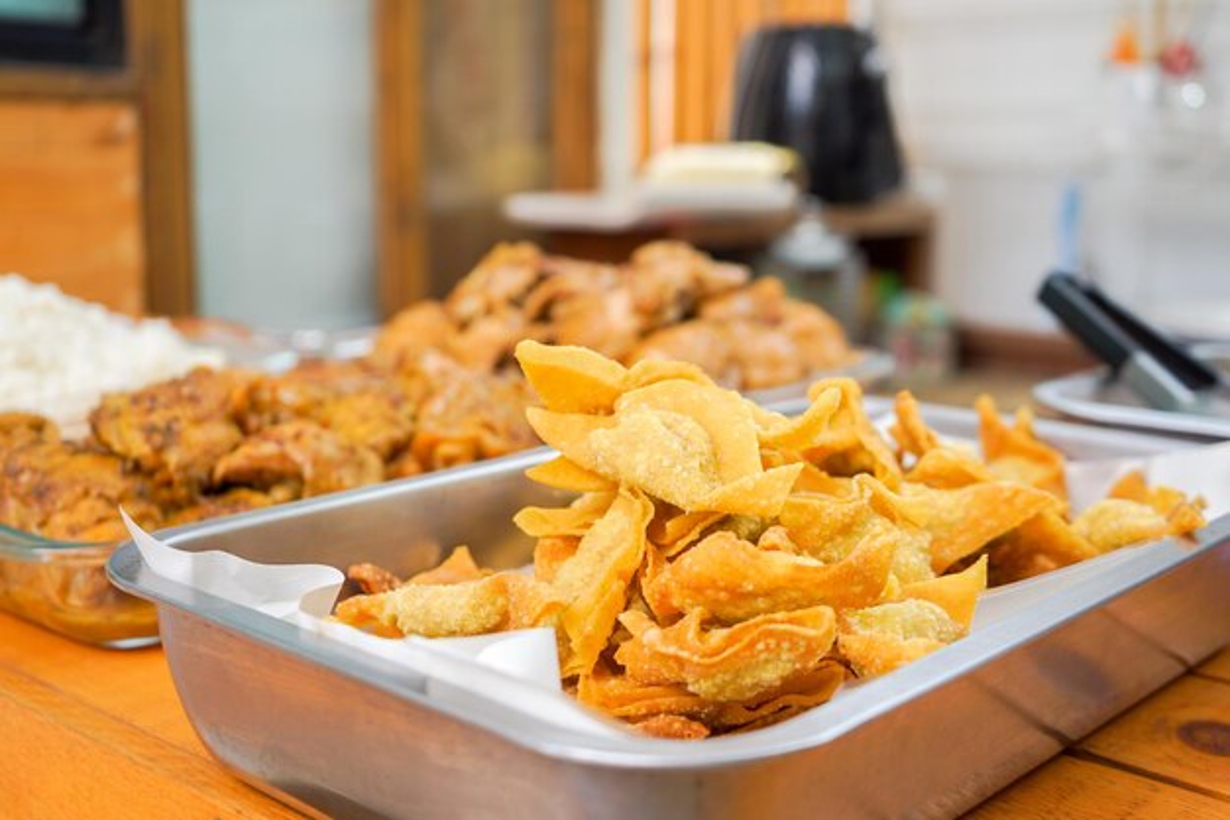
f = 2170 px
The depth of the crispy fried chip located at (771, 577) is 674 millimeters.
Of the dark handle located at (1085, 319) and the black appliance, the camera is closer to the dark handle.
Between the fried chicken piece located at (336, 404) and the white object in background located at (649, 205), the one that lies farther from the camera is the white object in background.
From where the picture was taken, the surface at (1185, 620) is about 774 millimeters away.
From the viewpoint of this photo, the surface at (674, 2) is 2665 millimeters away.
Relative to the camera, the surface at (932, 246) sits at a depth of 2844 millimeters.
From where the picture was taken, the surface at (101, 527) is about 819 millimeters away.
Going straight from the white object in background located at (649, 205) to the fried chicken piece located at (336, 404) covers 1209 millimeters.
